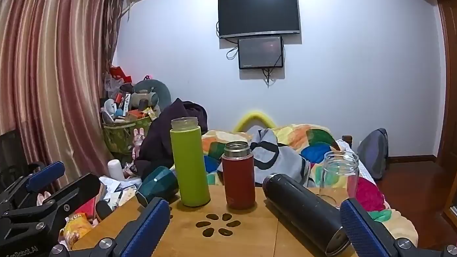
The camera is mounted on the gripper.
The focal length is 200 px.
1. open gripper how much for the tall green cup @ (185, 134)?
6.0 cm
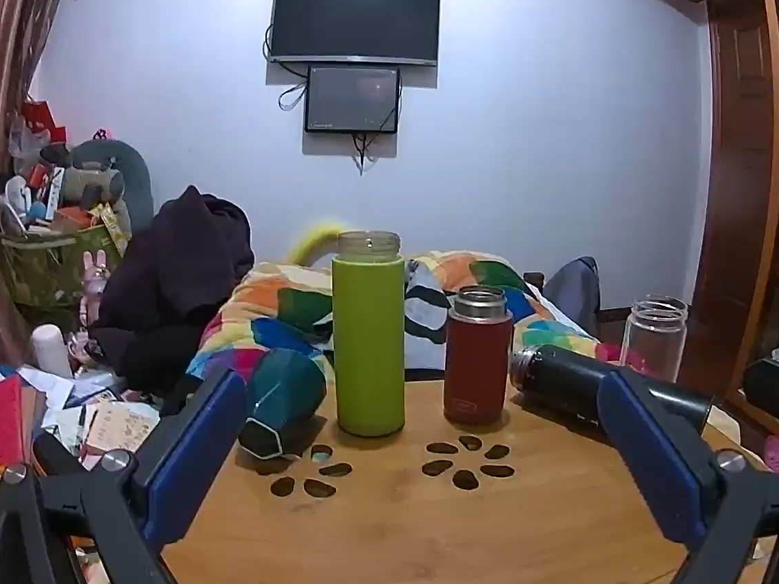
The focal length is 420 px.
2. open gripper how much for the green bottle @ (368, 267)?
6.0 cm
